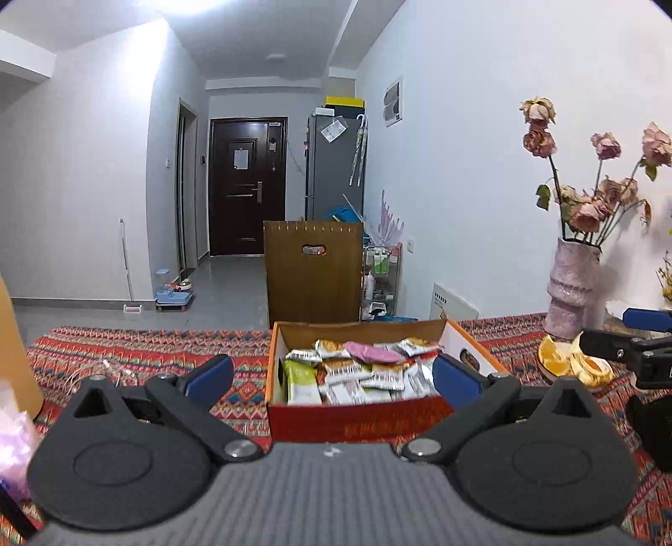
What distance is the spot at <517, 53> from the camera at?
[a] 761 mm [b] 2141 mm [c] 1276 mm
[a]
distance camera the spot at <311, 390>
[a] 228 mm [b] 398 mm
[b]
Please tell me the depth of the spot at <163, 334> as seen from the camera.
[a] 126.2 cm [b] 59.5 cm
[b]
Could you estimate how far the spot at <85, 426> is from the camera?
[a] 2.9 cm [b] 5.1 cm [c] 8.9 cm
[b]
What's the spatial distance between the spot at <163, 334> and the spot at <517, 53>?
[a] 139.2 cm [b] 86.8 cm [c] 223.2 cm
[a]
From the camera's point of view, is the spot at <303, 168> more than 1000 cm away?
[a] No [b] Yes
[a]
